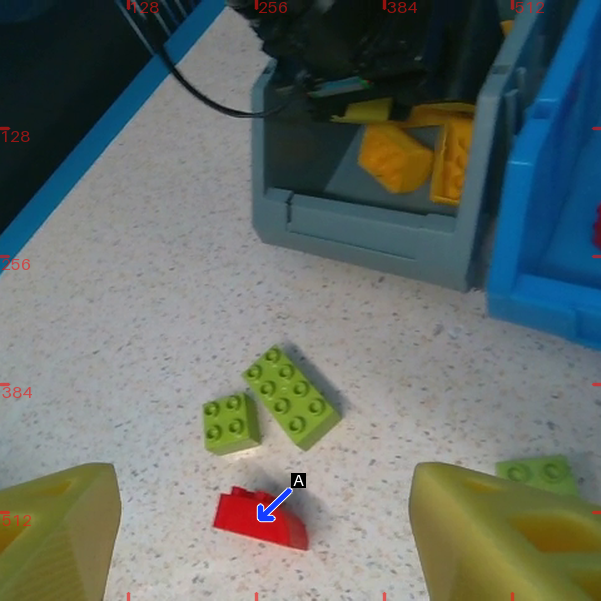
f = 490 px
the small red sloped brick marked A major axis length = 5.2 cm
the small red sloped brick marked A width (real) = 2.6 cm
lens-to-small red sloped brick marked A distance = 26.7 cm
